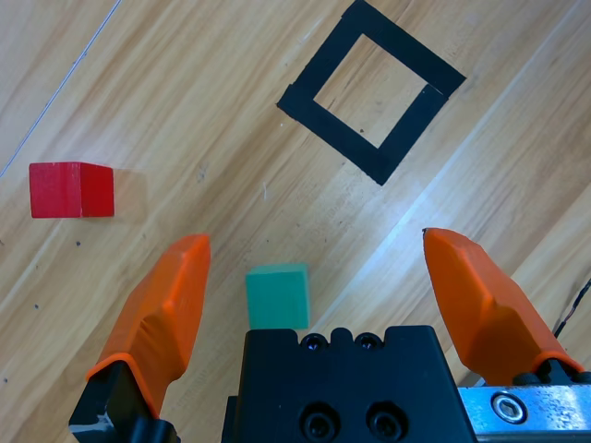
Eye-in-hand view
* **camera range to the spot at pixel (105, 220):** 29.8 cm
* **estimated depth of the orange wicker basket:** not in this picture
